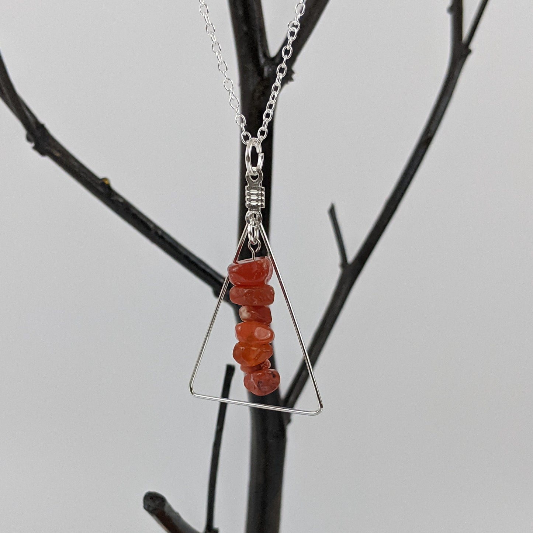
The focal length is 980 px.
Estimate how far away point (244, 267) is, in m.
0.176
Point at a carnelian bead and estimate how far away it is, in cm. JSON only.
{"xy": [250, 272], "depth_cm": 17.6}
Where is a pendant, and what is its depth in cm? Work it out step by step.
Location: (255, 305)
Edges: (250, 141), (259, 407)
Size in pixels = sqrt((259 - 250)^2 + (407 - 141)^2) = 266 px
Actual size ≈ 4.9 cm
Depth = focal length * actual size / size in pixels = 980 * 4.9 / 266 = 18.1 cm
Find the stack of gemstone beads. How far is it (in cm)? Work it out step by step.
Location: (254, 323)
Edges: (249, 259), (259, 395)
Size in pixels = sqrt((259 - 249)^2 + (395 - 259)^2) = 136 px
Actual size ≈ 2.5 cm
Depth = focal length * actual size / size in pixels = 980 * 2.5 / 136 = 18.0 cm
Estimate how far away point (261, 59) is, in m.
0.176
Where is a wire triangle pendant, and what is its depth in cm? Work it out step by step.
Location: (294, 323)
Edges: (248, 227), (263, 408)
Size in pixels = sqrt((263 - 248)^2 + (408 - 227)^2) = 182 px
Actual size ≈ 3.3 cm
Depth = focal length * actual size / size in pixels = 980 * 3.3 / 182 = 17.8 cm
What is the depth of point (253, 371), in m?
0.183
